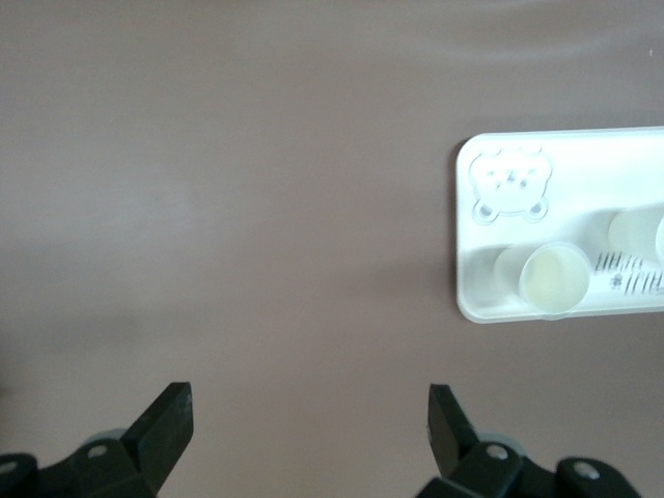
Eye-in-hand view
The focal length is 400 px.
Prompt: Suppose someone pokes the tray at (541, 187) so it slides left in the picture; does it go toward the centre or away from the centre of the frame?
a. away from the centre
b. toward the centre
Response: b

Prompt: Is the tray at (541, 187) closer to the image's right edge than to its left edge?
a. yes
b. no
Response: a

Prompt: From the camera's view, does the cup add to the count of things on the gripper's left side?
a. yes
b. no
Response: b

